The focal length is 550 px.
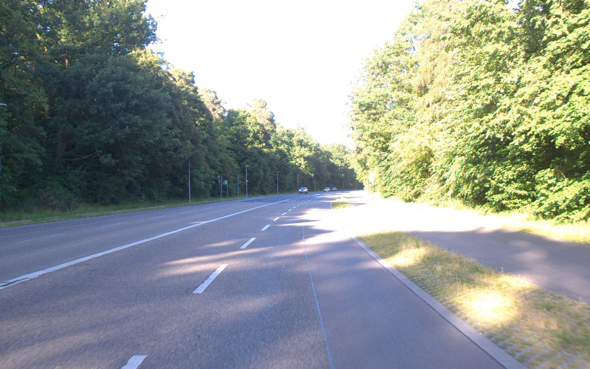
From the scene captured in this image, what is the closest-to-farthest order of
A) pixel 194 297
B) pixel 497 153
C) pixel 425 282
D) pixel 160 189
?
pixel 194 297
pixel 425 282
pixel 497 153
pixel 160 189

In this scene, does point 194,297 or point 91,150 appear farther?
point 91,150

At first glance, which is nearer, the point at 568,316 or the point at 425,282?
the point at 568,316

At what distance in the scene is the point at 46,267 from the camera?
409 inches

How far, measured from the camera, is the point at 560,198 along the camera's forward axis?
18435mm

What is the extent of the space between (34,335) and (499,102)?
59.8ft

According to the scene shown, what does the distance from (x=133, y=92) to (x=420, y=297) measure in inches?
1299

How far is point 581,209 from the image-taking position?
724 inches

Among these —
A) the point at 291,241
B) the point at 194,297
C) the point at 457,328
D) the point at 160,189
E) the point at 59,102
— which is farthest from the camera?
the point at 160,189

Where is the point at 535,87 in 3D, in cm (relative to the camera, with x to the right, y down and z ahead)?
(788, -303, 1790)

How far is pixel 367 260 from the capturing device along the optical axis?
11.9 m

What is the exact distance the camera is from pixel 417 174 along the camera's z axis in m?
43.6

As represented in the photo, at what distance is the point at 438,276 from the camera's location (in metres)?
9.54

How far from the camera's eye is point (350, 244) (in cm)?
1510

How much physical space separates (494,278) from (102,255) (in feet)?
27.3

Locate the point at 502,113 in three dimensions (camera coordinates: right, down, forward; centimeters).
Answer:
(725, -236, 1907)

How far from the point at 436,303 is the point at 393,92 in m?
48.5

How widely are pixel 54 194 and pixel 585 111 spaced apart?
99.3ft

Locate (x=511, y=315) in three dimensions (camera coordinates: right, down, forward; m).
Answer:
(2.63, 1.52, 6.64)

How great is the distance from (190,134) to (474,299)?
166 ft

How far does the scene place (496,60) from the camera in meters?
19.4

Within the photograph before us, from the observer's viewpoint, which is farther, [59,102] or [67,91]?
[59,102]

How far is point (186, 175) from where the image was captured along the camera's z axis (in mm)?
61712
